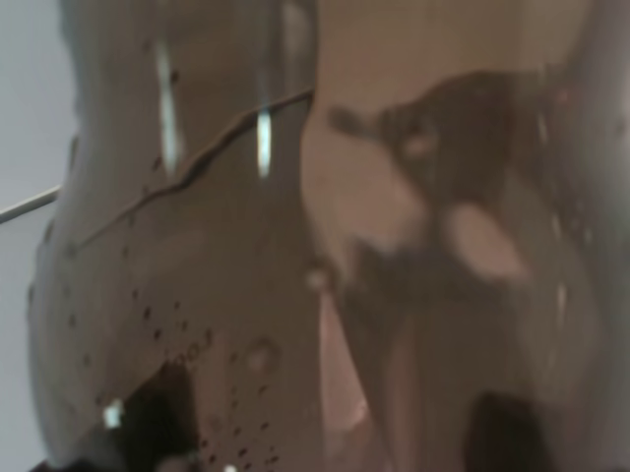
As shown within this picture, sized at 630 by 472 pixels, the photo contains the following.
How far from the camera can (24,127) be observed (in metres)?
0.348
